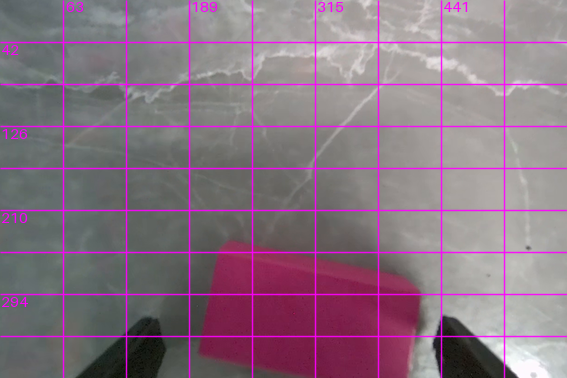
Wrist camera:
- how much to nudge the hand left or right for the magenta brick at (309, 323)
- 0.1 cm right
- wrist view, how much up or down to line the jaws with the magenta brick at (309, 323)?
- 0.7 cm up
